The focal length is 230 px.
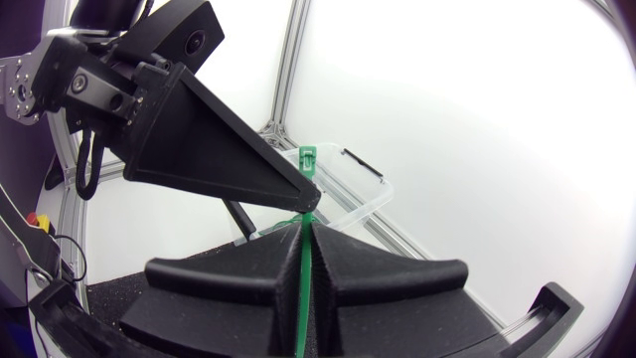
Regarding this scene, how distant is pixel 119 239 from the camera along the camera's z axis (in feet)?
1.16

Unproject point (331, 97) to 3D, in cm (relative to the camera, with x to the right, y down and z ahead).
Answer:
(6.5, -20.1, 62.9)

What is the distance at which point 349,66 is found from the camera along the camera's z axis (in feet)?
1.82

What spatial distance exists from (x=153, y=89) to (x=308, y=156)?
0.08m

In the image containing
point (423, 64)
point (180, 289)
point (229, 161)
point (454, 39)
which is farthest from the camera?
point (423, 64)

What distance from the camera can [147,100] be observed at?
6.5cm

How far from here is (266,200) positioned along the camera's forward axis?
10.0 centimetres

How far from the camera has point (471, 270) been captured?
1.273 feet

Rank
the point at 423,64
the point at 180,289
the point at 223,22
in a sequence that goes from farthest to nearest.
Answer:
the point at 223,22 → the point at 423,64 → the point at 180,289

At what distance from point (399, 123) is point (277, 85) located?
0.45 m

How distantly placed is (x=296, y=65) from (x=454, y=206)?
2.080 feet

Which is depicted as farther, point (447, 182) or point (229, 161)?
point (447, 182)

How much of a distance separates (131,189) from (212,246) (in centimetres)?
30.5

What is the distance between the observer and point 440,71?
378 mm

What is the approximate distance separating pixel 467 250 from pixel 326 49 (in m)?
0.65

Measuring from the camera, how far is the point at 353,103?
57.6 centimetres

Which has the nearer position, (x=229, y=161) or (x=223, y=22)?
(x=229, y=161)

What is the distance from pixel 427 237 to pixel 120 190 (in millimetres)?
815

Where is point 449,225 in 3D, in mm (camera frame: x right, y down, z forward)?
(320, 130, 430)

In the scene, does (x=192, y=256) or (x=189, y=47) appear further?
(x=192, y=256)

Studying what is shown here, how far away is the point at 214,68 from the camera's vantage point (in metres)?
0.58

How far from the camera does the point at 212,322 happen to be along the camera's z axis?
0.03m

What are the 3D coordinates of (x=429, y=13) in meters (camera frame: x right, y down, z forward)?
(0.259, -0.330, 0.348)
